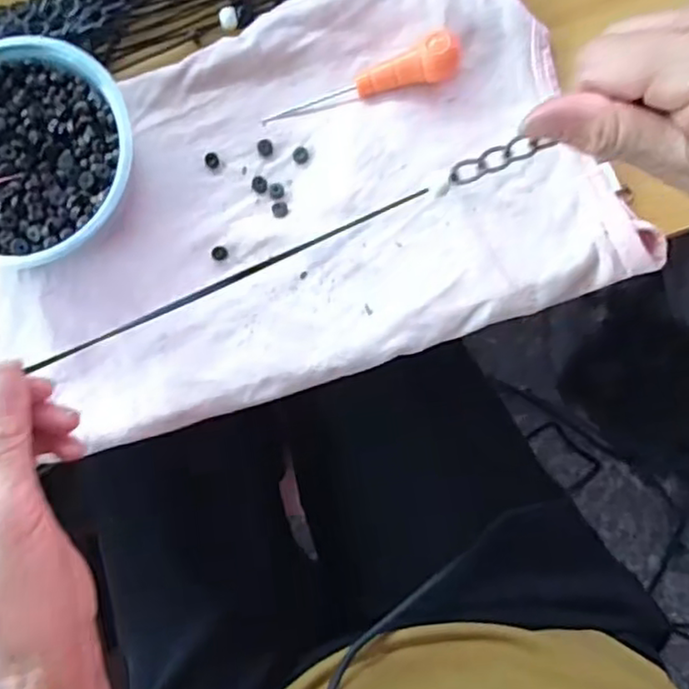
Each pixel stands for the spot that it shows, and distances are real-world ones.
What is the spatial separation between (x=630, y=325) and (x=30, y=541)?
0.75m

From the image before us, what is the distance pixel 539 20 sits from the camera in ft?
1.15

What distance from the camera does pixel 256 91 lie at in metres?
0.35

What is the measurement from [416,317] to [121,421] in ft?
0.52

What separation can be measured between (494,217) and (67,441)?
0.751ft

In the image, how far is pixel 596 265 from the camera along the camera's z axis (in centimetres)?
33.3

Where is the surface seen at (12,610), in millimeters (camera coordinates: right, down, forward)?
(-129, 103, 236)

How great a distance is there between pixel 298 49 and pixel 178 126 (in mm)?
73

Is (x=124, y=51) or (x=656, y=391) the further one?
(x=656, y=391)

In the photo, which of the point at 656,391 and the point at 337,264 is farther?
the point at 656,391

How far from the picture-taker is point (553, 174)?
1.108ft

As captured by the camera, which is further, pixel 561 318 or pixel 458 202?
pixel 561 318

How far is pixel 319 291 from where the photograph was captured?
13.08 inches

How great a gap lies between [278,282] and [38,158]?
132 mm

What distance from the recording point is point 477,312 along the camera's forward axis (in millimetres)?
331

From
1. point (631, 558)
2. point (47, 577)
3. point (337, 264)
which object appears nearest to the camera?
point (47, 577)

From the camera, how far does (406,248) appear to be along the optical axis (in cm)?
33.5

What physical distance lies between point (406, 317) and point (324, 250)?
5.3 cm

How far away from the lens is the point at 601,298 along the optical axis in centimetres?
82.9

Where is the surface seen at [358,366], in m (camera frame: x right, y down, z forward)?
(0.005, 0.011, 0.329)

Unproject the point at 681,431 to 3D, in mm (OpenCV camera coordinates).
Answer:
(395, 107, 835)

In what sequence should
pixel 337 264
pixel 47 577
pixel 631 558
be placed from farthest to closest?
pixel 631 558 → pixel 337 264 → pixel 47 577

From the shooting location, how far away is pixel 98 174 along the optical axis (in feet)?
1.00
